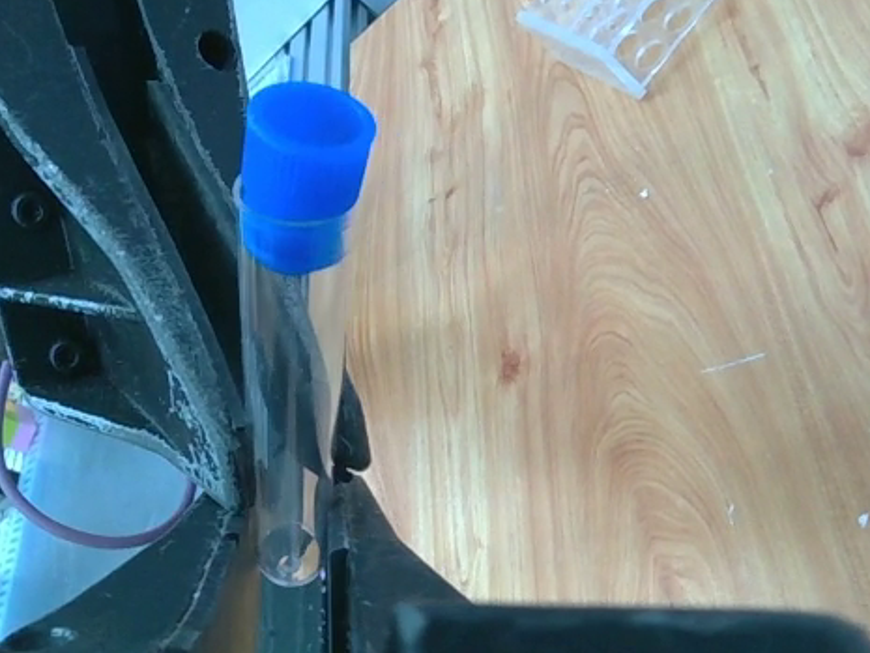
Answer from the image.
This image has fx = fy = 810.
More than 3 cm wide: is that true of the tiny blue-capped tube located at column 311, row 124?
no
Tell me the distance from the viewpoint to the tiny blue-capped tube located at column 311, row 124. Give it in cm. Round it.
Estimated at 8 cm.
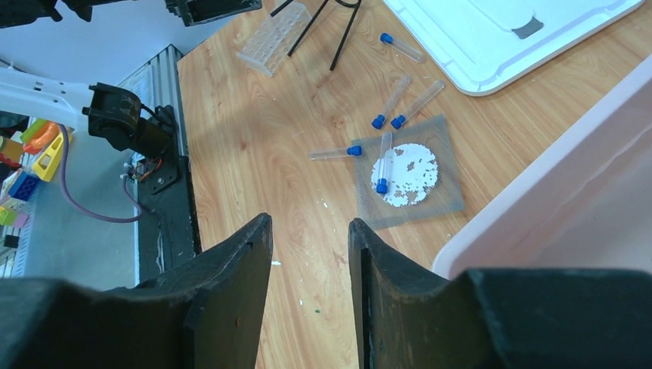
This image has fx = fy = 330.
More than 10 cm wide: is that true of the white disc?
no
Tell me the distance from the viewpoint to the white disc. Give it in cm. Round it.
Estimated at 40 cm.
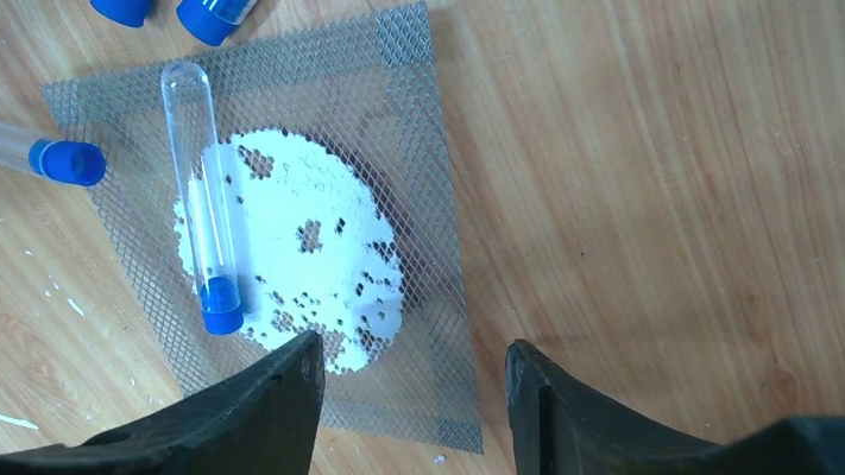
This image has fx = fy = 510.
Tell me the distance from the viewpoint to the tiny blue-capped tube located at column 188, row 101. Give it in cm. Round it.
Estimated at 15 cm.
